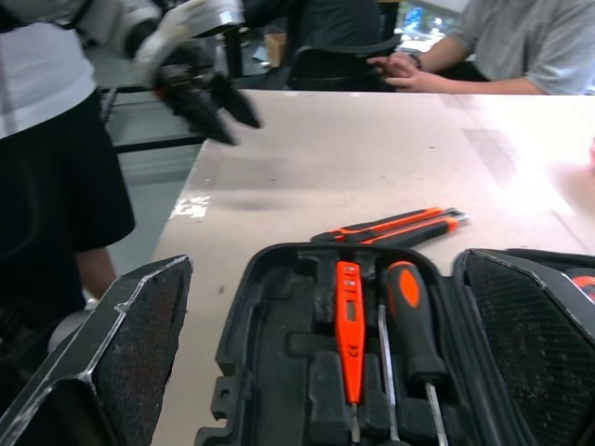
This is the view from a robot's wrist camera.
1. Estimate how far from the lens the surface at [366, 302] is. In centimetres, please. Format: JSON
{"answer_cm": 24.8}
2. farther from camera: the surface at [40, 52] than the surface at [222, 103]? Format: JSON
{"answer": true}
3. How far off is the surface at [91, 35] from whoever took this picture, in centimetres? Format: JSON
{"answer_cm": 36.2}
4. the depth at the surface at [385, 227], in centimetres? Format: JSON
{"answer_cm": 31.6}
